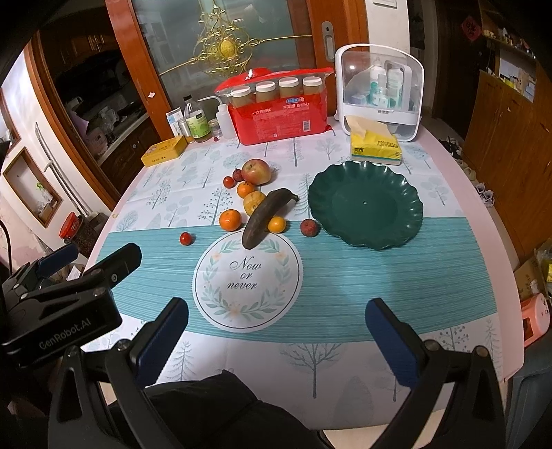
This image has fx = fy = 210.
**What is the distance between the apple @ column 256, row 172 and the red package @ column 283, row 116, measured point to point? Use mm. Number only.**
231

**Distance from camera to the empty green plate @ column 366, row 204 minus distance to point column 203, row 307: what is it? Use mm. Number only.**
62

**Please estimate how far the yellow pear-like fruit @ column 254, row 203 lies from the yellow tissue pack @ column 376, row 149. Use mm. Number only.**
332

**How far is the desk @ column 449, row 276 to the printed round mat @ column 247, row 282? Use mm. Number only.**
370

**Any idea how far the lone small red fruit @ column 185, row 238 is from the small orange @ column 277, row 225? Use mm. Number only.**
196

**What's nearer the camera in this picture, the yellow pear-like fruit @ column 254, row 203 or the red package @ column 283, row 116?**
yellow pear-like fruit

